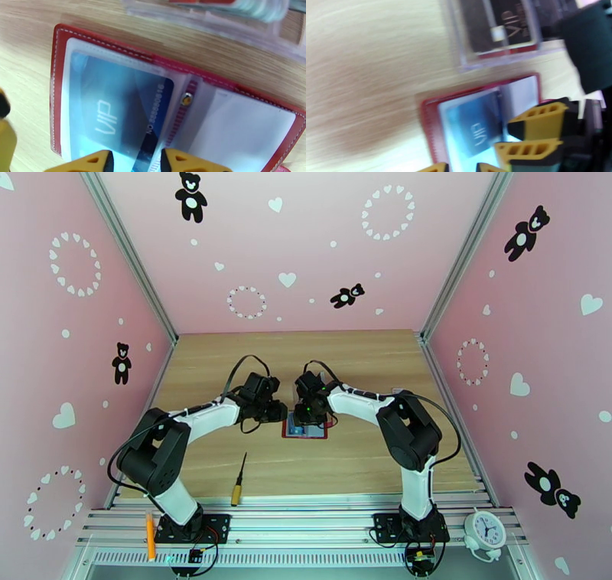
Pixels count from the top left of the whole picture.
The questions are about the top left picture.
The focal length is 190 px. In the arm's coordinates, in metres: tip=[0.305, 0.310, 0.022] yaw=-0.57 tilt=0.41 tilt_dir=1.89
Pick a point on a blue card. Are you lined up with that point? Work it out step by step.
Blue card: pixel (119, 111)
Spot straight below the gripper: (141, 151)
Offset right in the picture ≈ -0.012 m
Offset up in the picture ≈ 0.024 m
Picture right, in the arm's axes = (cos(yaw), sin(yaw)) = (cos(-0.57), sin(-0.57)) = (0.842, -0.540)
Picture up, in the arm's axes = (-sin(yaw), cos(yaw)) = (0.540, 0.842)
Move = offset right × picture right + offset up × picture up = -0.012 × (0.842, -0.540) + 0.024 × (0.540, 0.842) = (0.003, 0.027) m
New position = tip + move = (0.305, 0.310) + (0.003, 0.027) = (0.308, 0.337) m
Length of the move = √(0.003² + 0.027²) = 0.027 m
Lined up (within 0.02 m)? 0.027 ≥ 0.02, so no
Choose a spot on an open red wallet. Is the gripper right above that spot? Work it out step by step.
Open red wallet: pixel (57, 103)
Spot straight below the gripper: (141, 151)
Offset right in the picture ≈ -0.056 m
Offset up in the picture ≈ 0.021 m
Picture right, in the arm's axes = (cos(yaw), sin(yaw)) = (cos(-0.57), sin(-0.57)) = (0.842, -0.540)
Picture up, in the arm's axes = (-sin(yaw), cos(yaw)) = (0.540, 0.842)
Move = offset right × picture right + offset up × picture up = -0.056 × (0.842, -0.540) + 0.021 × (0.540, 0.842) = (-0.036, 0.048) m
New position = tip + move = (0.305, 0.310) + (-0.036, 0.048) = (0.269, 0.358) m
Length of the move = √((-0.036)² + 0.048²) = 0.060 m
Lined up (within 0.02 m)? 0.060 ≥ 0.02, so no
